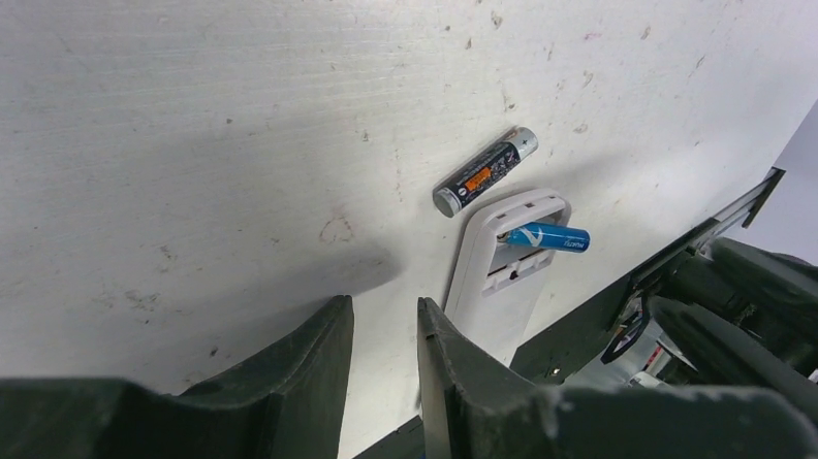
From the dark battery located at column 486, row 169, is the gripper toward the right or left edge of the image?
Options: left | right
left
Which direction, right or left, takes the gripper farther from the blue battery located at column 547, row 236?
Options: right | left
left
